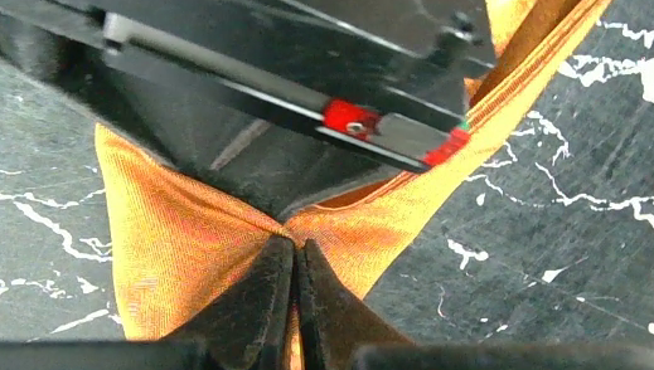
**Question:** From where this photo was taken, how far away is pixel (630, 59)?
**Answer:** It's roughly 17.3 centimetres from the lens.

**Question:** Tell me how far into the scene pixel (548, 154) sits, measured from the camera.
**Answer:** Estimated at 18.0 centimetres.

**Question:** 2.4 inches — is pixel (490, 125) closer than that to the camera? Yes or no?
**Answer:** No

